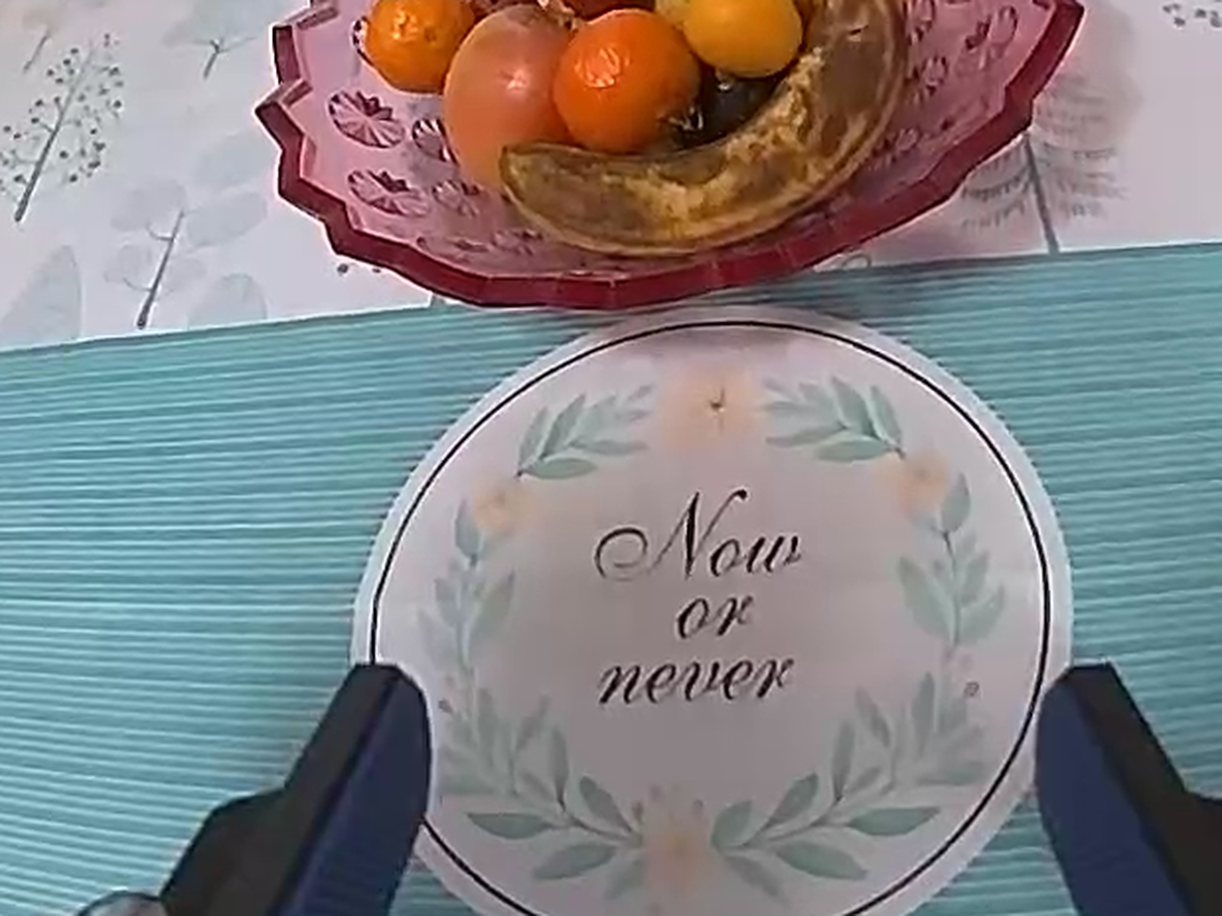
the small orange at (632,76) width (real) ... 4.5 cm
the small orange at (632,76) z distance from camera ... 35.1 cm
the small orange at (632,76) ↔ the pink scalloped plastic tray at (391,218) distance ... 8.8 cm
